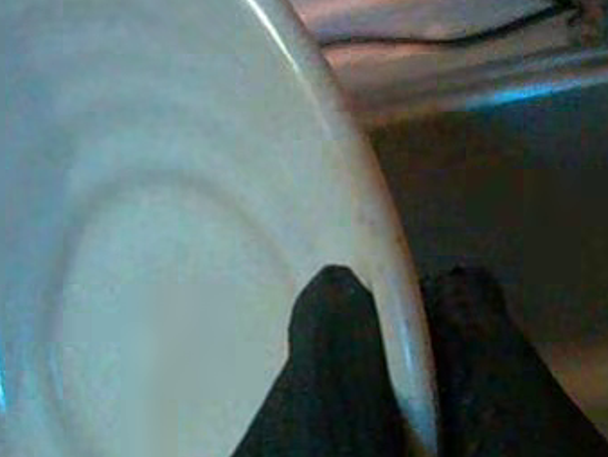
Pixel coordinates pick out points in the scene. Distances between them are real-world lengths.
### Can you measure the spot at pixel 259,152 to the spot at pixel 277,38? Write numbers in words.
four centimetres

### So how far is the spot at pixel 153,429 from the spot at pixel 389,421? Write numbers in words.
nine centimetres

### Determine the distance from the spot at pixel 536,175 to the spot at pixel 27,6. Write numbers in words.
twenty-six centimetres

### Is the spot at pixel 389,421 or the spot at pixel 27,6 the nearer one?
the spot at pixel 389,421

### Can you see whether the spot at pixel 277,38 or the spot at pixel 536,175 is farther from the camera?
the spot at pixel 536,175

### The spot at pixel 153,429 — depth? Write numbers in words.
fourteen centimetres

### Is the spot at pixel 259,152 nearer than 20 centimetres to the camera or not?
yep

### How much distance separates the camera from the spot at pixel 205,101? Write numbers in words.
twelve centimetres

